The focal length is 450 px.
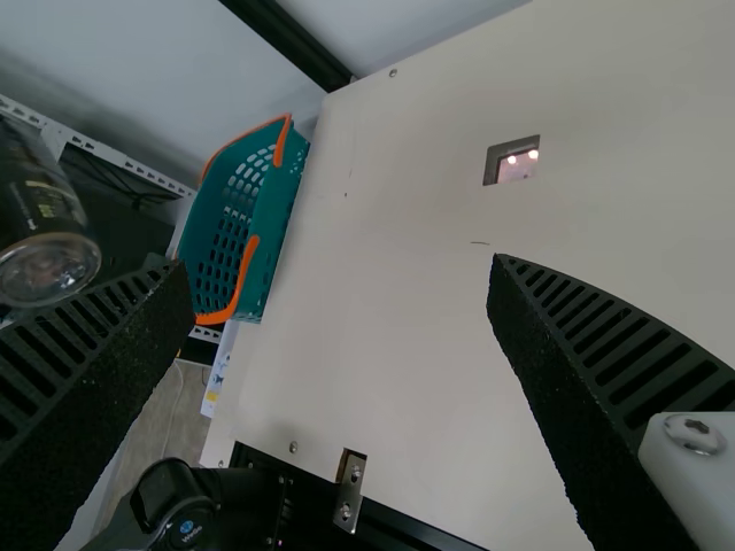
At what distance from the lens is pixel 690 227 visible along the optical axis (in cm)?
35.4

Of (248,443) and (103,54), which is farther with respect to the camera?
(103,54)

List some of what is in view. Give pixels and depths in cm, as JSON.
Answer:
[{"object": "basket", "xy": [231, 224], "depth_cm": 94.1}]

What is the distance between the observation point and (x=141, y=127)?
120.9 centimetres

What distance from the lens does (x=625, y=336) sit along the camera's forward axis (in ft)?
0.26

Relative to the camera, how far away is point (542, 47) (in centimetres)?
51.4

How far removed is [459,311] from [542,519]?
7.92 inches

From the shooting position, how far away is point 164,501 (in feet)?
1.52

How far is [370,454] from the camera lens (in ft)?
1.61

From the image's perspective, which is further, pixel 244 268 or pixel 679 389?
pixel 244 268

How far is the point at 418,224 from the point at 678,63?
29.7cm

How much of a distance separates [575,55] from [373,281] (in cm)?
34.0

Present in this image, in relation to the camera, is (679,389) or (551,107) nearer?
(679,389)

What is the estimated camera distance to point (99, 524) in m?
2.62

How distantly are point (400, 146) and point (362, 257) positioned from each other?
0.17 metres

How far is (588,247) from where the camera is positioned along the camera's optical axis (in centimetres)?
40.4

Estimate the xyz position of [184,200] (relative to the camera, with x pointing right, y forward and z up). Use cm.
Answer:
(-54.7, 133.5, 22.2)

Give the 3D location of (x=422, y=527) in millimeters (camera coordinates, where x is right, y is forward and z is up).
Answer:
(51, 427, -241)
